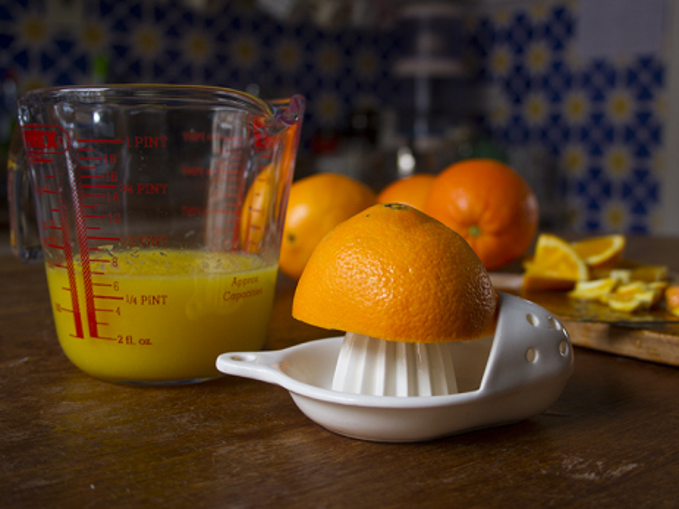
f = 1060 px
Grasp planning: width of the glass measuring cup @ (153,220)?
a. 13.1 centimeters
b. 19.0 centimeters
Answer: a
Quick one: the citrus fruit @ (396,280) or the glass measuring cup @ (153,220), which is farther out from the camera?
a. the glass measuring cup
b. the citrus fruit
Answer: a
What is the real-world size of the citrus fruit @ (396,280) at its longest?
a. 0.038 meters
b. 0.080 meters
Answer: b
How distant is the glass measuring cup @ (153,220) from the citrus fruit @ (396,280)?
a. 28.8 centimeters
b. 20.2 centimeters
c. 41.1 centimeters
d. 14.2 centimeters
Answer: d
